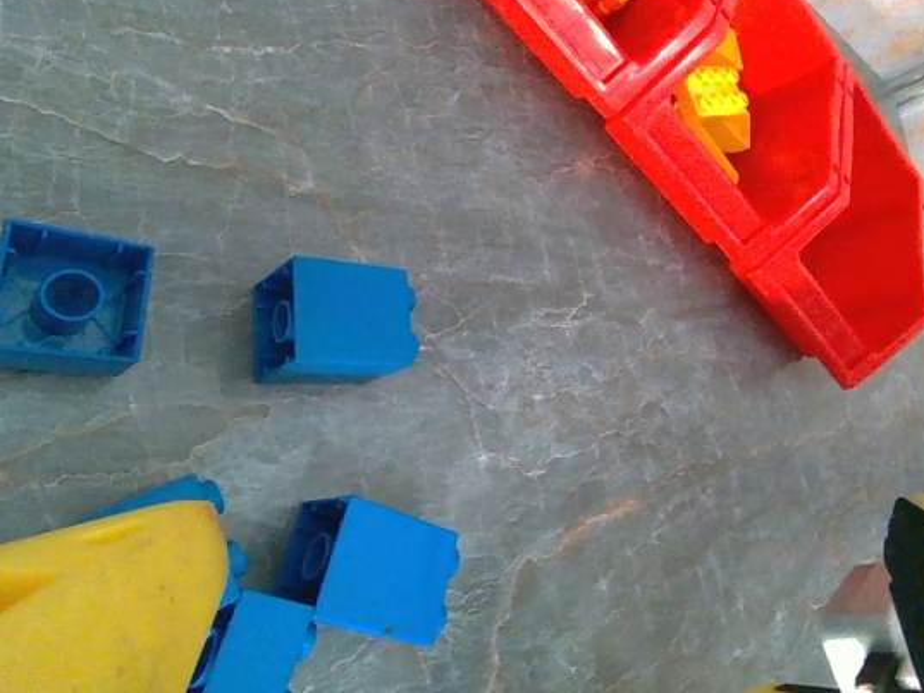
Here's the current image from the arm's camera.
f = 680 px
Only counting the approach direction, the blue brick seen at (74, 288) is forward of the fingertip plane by 3.1 in.
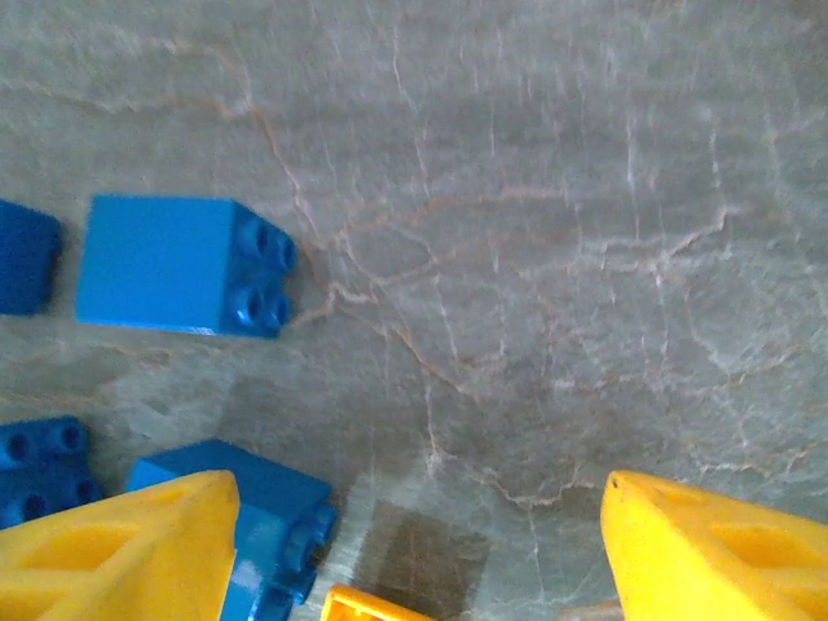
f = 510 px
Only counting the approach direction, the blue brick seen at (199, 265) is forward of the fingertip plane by 1.6 in.
